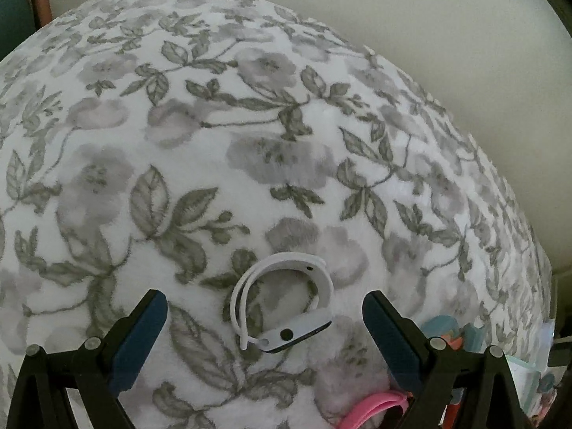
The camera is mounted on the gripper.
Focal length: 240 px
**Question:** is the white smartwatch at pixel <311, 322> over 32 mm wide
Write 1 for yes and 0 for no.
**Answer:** 1

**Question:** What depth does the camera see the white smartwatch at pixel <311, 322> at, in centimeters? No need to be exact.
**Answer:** 10 cm

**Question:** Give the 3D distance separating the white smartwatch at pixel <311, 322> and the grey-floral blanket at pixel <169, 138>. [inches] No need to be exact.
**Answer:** 6 in

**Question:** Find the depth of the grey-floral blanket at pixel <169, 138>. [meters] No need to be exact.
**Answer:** 0.15 m

